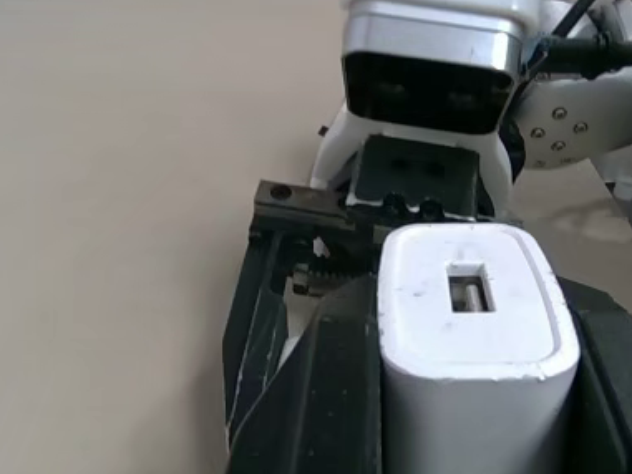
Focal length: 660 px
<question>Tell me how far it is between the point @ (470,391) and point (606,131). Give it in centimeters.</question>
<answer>It's about 22.9 centimeters.</answer>
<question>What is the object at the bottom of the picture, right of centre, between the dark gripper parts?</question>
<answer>A white block with rounded corners</answer>
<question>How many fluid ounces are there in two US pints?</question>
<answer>There are 32 US fluid ounces in two US pints.</answer>
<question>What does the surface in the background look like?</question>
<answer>It is a plain, smooth, beige surface.</answer>
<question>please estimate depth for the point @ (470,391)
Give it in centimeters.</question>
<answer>Approximately 6.6 centimeters.</answer>
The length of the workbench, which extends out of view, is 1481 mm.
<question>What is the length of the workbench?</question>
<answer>The workbench is 1481 mm long.</answer>
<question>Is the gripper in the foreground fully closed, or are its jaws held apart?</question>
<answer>Open, with its jaws held apart</answer>
